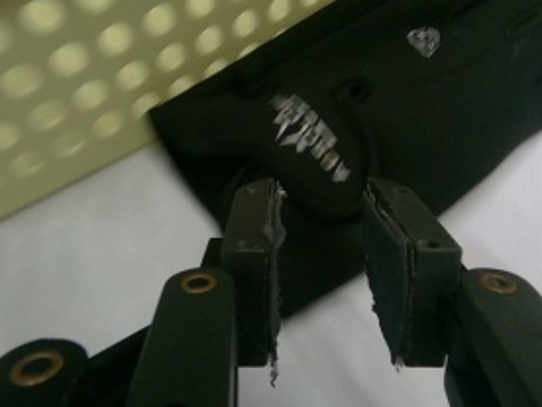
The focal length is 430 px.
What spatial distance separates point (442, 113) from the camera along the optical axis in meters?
0.161

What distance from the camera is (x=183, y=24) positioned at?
0.139 metres

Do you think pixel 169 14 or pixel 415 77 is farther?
pixel 415 77

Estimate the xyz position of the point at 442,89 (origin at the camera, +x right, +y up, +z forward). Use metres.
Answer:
(0.068, 0.045, 0.166)

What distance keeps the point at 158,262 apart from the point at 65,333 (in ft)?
0.119

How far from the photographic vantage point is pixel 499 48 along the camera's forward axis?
0.580 feet

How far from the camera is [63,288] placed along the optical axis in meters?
0.150

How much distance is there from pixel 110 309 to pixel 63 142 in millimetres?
60

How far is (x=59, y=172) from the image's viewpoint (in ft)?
0.525

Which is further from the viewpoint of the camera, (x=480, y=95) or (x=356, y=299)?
(x=480, y=95)

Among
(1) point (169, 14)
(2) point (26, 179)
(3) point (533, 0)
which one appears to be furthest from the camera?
(3) point (533, 0)

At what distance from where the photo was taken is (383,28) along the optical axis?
17.8 cm

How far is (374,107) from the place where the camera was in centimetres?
16.1

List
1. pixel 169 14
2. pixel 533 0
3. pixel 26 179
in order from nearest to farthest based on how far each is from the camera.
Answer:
pixel 169 14, pixel 26 179, pixel 533 0

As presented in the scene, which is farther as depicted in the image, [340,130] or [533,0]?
[533,0]

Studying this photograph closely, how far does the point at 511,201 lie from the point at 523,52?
71 millimetres

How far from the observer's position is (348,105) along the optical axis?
16.2 centimetres

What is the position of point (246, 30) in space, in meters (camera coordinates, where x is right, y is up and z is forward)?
(-0.009, 0.064, 0.156)

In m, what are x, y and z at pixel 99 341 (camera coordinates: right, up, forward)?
(-0.055, -0.044, 0.140)

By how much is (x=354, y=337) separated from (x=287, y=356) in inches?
0.85

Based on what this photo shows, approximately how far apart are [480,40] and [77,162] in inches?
6.78

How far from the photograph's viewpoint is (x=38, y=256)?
0.156 metres

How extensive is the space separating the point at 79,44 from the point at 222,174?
0.207ft
